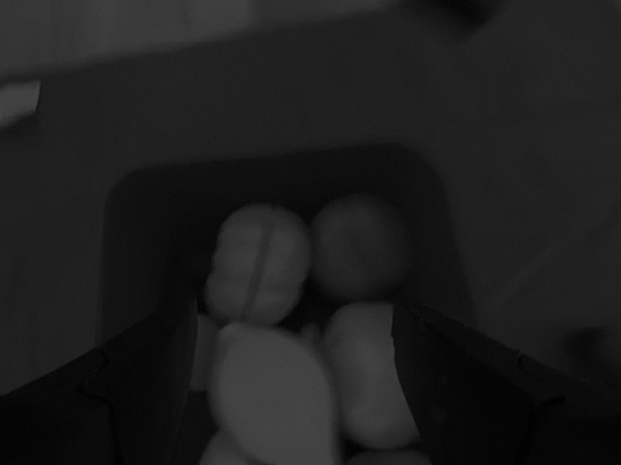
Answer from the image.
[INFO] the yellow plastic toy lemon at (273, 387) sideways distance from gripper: left: 0.2 in
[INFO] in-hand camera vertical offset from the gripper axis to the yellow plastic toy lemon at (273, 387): down: 1.6 in
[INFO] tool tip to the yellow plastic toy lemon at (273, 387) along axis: 0.9 in
